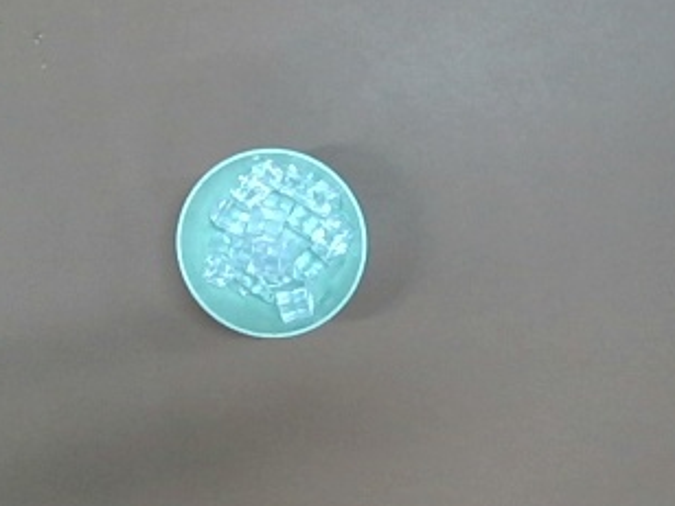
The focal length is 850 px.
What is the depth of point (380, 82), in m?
0.630
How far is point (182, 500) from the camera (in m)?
0.672
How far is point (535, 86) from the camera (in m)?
0.629
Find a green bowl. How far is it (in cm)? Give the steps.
Position in the image: (248, 314)
Endpoints: (176, 243), (367, 243)
Size in the image = 367 - 176 = 191 px
Physical size ≈ 13.6 cm
Distance from the camera = focal length · physical size / size in the image = 850 · 13.6 / 191 = 60.5 cm
